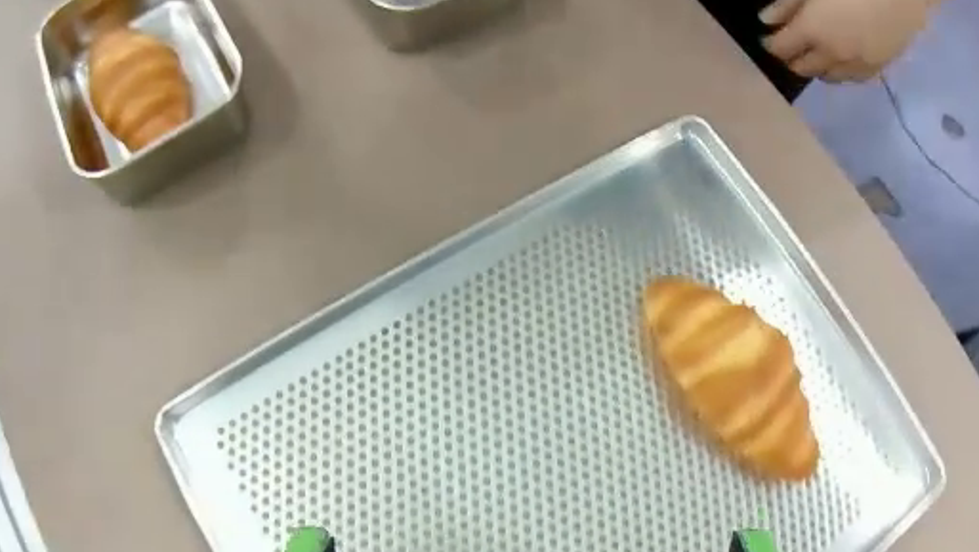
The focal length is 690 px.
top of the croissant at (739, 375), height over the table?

Around 5.2 cm.

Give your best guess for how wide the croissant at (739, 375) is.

Around 6.9 cm.

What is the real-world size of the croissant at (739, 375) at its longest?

Around 13.8 cm.

